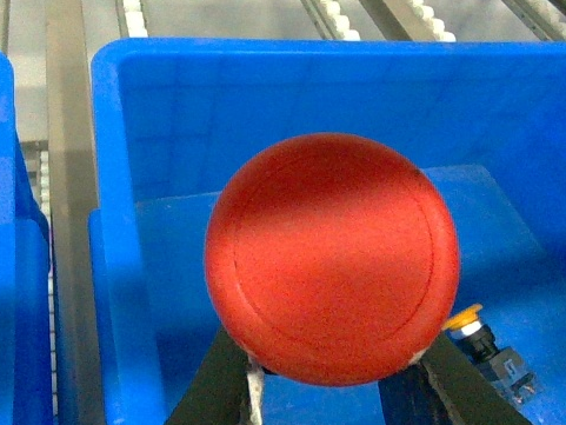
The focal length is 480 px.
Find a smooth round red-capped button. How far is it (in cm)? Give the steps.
Position in the image: (331, 253)
Endpoints: (206, 259), (458, 259)
Size in the image = 458 - 206 = 252 px
Real size: about 3.6 cm
Depth = focal length * real size / size in the image = 480 * 3.6 / 252 = 6.9 cm
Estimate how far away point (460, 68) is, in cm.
39.3
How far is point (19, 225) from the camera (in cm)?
21.1
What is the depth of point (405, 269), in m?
0.07
